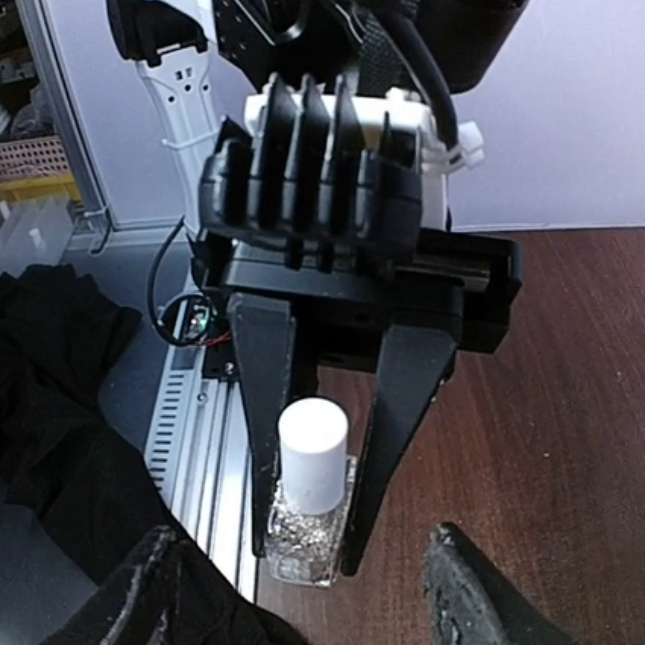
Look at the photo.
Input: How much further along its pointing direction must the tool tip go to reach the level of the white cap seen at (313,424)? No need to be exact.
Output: 3 centimetres
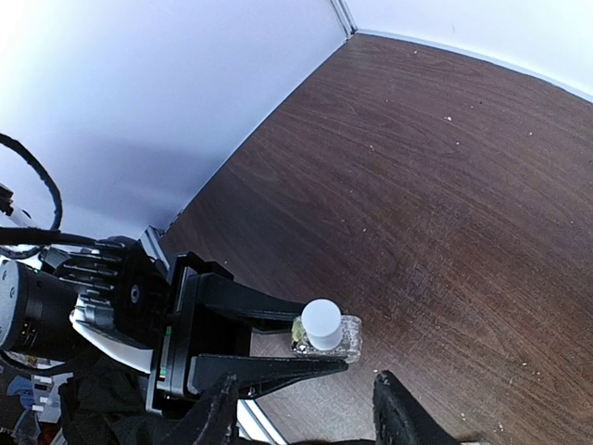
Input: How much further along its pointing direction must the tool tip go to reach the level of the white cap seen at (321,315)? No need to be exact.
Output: 3 centimetres
